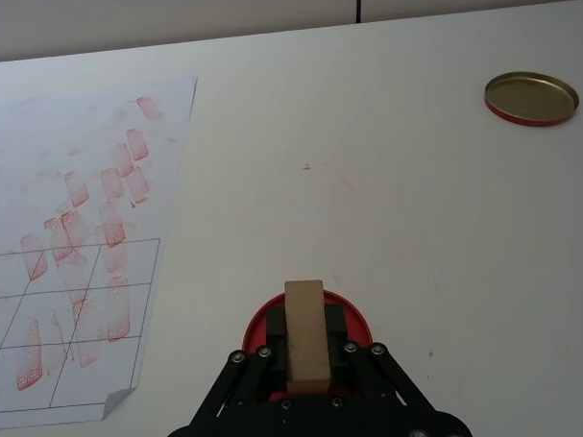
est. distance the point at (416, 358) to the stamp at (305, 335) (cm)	7
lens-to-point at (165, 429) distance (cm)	18
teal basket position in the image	Teal basket not visible
